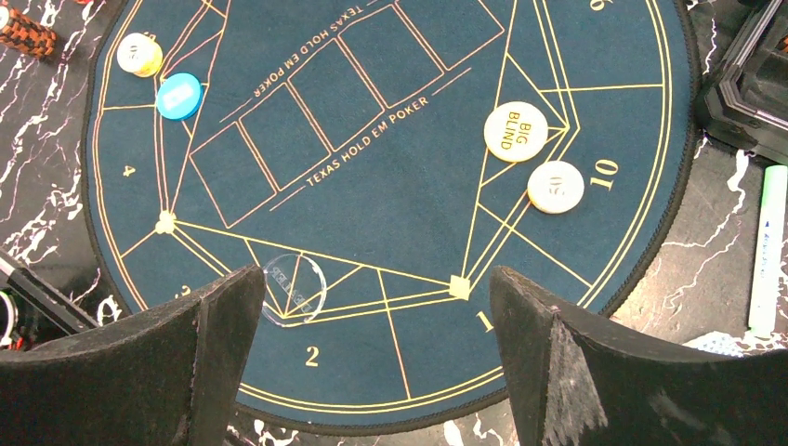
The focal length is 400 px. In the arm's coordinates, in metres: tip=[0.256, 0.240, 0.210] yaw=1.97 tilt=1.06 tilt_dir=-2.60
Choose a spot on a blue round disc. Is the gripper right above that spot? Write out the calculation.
Blue round disc: pixel (178, 98)
Going straight down, the gripper lands at: (438, 286)
Offset right in the picture ≈ -0.255 m
Offset up in the picture ≈ 0.190 m
Picture right, in the arm's axes = (cos(yaw), sin(yaw)) = (cos(1.97), sin(1.97)) = (-0.389, 0.921)
Picture up, in the arm's axes = (-sin(yaw), cos(yaw)) = (-0.921, -0.389)
Move = offset right × picture right + offset up × picture up = -0.255 × (-0.389, 0.921) + 0.190 × (-0.921, -0.389) = (-0.076, -0.309) m
Goal = tip + move = (0.256, 0.240) + (-0.076, -0.309) = (0.180, -0.069) m
Distance to move = √((-0.076)² + (-0.309)²) = 0.318 m
Lined up (within 0.02 m)? 0.318 ≥ 0.02, so no
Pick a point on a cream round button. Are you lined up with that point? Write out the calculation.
Cream round button: pixel (516, 125)
Going straight down, the gripper lands at: (438, 286)
Offset right in the picture ≈ 0.067 m
Offset up in the picture ≈ 0.129 m
Picture right, in the arm's axes = (cos(yaw), sin(yaw)) = (cos(1.97), sin(1.97)) = (-0.389, 0.921)
Picture up, in the arm's axes = (-sin(yaw), cos(yaw)) = (-0.921, -0.389)
Move = offset right × picture right + offset up × picture up = 0.067 × (-0.389, 0.921) + 0.129 × (-0.921, -0.389) = (-0.145, 0.012) m
Goal = tip + move = (0.256, 0.240) + (-0.145, 0.012) = (0.111, 0.252) m
Distance to move = √((-0.145)² + 0.012²) = 0.145 m
Lined up (within 0.02 m)? 0.145 ≥ 0.02, so no
